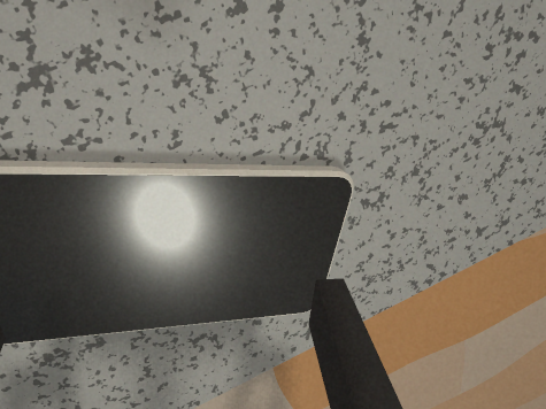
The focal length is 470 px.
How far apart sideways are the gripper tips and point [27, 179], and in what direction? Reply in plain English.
Estimate: 0.045 m left.
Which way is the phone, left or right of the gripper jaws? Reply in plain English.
Easy: left.
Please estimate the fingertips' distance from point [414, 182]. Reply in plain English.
Distance is 0.157 m.
